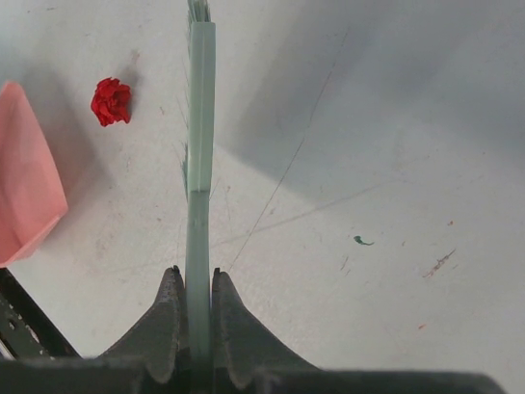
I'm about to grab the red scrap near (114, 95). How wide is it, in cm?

3.0 cm, roughly.

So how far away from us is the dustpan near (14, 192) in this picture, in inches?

Around 16.6 in.

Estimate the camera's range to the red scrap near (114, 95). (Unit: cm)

34.6 cm, roughly.

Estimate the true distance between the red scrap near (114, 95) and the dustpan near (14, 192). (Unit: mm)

I get 158 mm.

